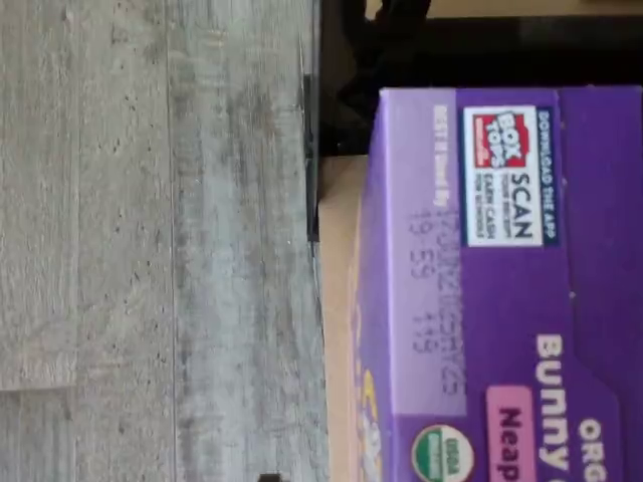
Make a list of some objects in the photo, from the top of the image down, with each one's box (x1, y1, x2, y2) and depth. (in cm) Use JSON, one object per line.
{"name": "black plastic crate", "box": [304, 0, 643, 241], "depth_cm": 22.1}
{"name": "purple cracker box", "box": [353, 87, 643, 482], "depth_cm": 10.1}
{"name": "cardboard box", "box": [318, 157, 367, 482], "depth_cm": 31.0}

